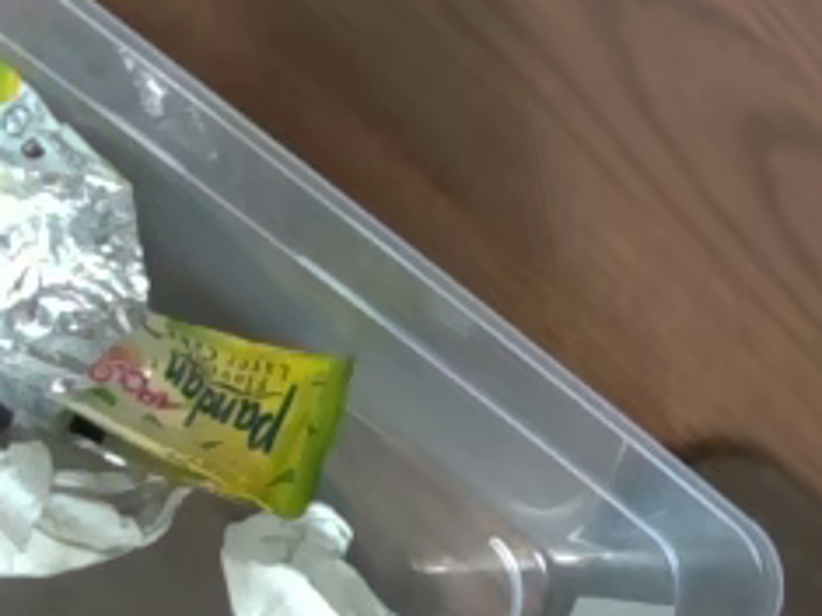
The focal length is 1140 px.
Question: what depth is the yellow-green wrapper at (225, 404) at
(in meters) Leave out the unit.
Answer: 0.322

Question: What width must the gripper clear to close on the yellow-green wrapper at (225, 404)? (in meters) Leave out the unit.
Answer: 0.067

